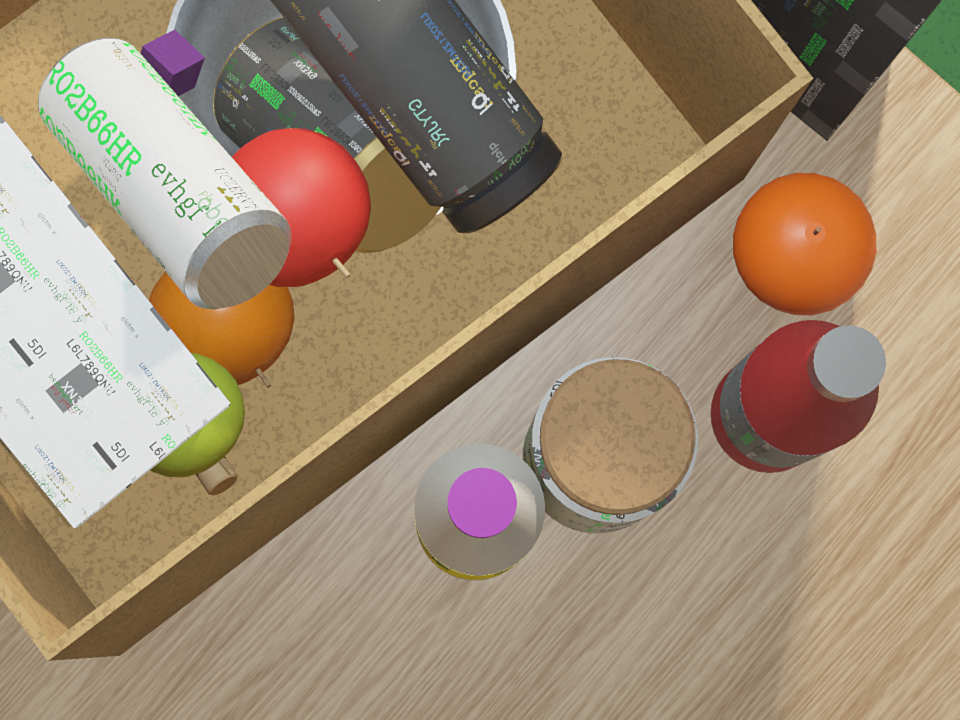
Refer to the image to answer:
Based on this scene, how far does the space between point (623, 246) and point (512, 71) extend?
5.15 inches

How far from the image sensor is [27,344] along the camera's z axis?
97.4 centimetres

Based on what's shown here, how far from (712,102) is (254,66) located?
223 mm

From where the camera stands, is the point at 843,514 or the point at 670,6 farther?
the point at 843,514

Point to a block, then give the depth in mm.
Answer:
(174,61), 1115 mm

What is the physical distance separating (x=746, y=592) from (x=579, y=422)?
0.187m

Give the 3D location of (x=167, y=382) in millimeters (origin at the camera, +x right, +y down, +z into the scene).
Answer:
(-133, 10, 986)

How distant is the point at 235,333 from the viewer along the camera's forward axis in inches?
43.74

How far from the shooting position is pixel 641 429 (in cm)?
103.7

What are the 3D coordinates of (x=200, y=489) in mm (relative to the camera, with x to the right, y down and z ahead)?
(-141, 65, 1171)

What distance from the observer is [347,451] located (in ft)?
3.379

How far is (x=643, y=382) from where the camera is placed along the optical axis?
3.410 feet

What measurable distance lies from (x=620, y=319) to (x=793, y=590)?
163 mm

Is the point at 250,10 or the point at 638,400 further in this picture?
the point at 250,10

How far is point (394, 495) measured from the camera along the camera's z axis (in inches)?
46.27

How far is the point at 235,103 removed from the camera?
1124 millimetres

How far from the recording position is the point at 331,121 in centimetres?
108.6

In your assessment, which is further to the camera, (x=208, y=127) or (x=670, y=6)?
(x=208, y=127)
